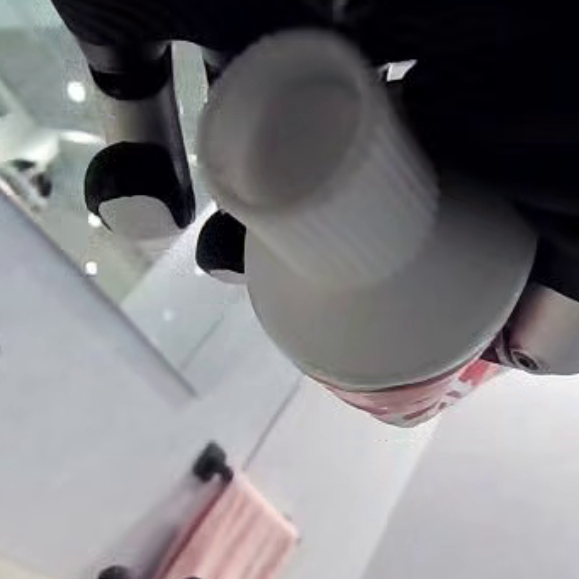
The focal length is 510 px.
(1) What's the white ribbed cap's width (inches)? No need to be exact.
Solution: 1 inch
(2) Camera distance of the pink cloth near (238, 540) (inches)? No need to be exact.
Solution: 32 inches
(3) Find the distance between the white ribbed cap near (309, 158) and the pink cloth near (238, 540). [inches] No need to be exact.
Solution: 33 inches
